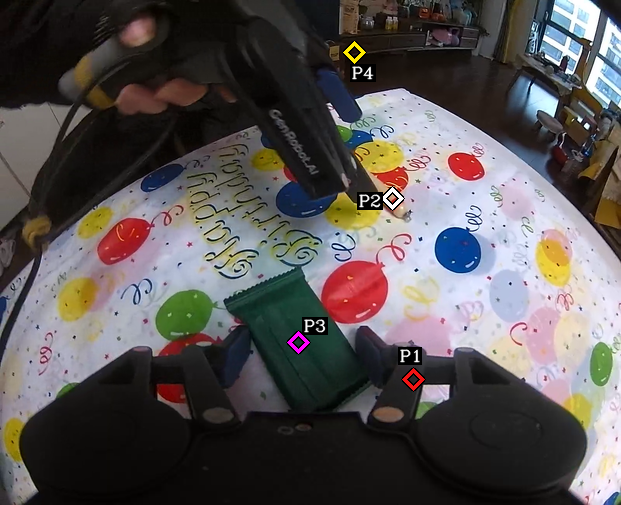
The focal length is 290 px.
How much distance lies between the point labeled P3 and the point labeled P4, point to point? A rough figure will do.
2.45 m
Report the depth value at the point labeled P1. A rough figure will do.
0.07 m
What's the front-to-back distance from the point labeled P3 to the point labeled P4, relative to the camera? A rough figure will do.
1.69 m
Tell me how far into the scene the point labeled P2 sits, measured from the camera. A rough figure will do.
0.21 m
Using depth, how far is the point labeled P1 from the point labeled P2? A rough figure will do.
0.17 m
